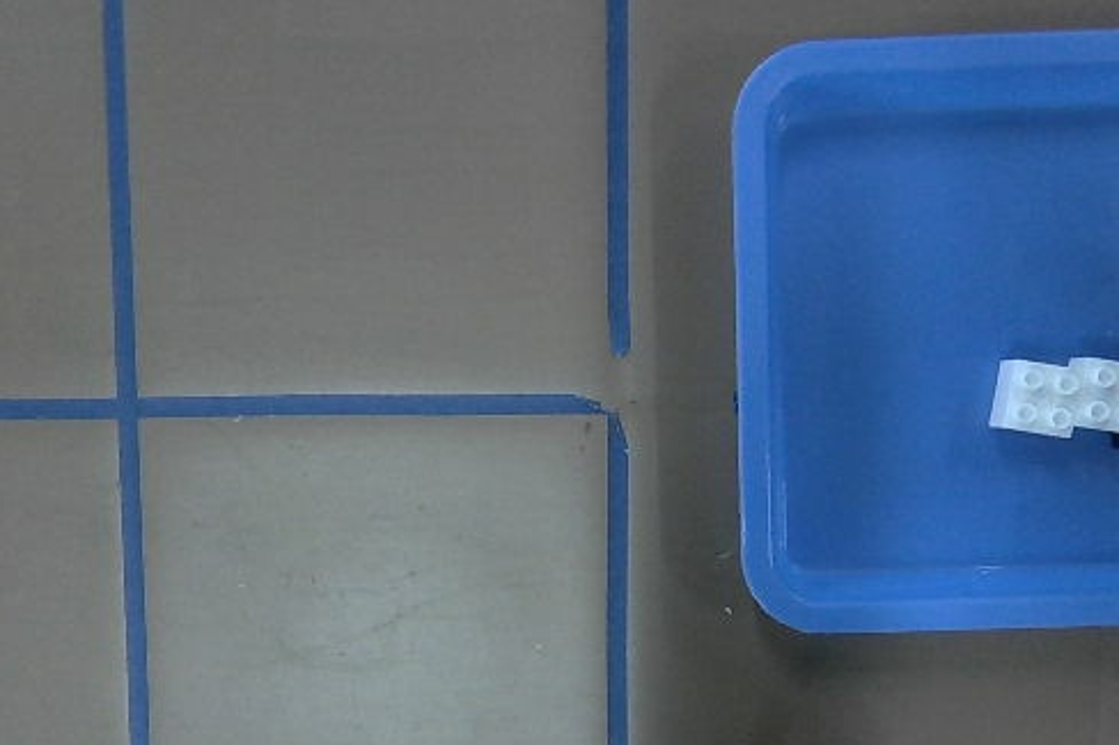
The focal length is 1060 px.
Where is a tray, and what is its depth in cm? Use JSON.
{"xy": [799, 610], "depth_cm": 48.9}
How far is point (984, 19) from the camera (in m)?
0.49
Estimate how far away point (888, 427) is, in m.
0.51
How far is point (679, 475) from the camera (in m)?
0.52
